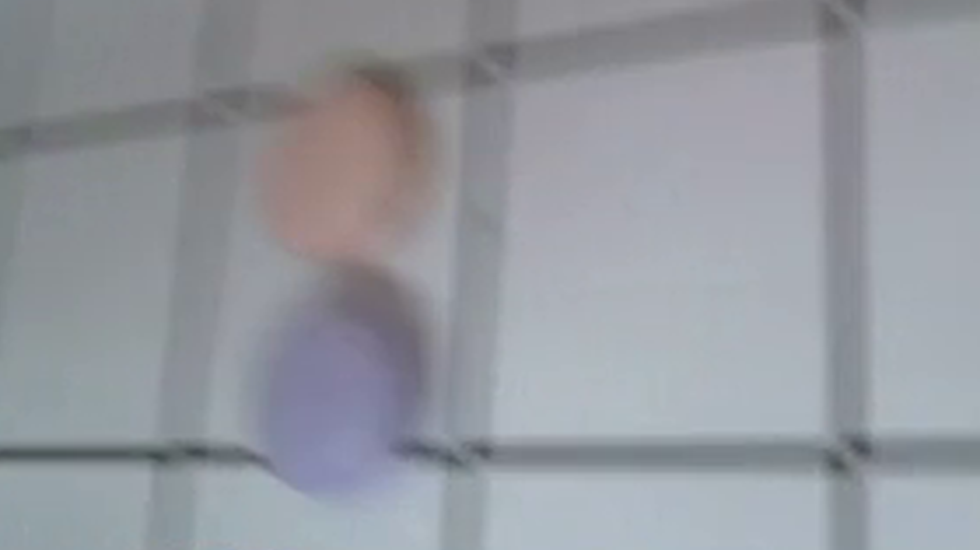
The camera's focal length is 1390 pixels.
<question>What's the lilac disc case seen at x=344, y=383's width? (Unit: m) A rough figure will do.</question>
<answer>0.04</answer>
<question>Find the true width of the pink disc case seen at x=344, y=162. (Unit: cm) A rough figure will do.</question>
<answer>5</answer>
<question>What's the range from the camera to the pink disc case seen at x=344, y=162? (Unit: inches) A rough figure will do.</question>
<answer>14</answer>
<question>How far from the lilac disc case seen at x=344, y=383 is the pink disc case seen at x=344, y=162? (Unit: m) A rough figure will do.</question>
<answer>0.06</answer>
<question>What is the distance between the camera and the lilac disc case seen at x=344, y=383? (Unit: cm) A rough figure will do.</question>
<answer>34</answer>
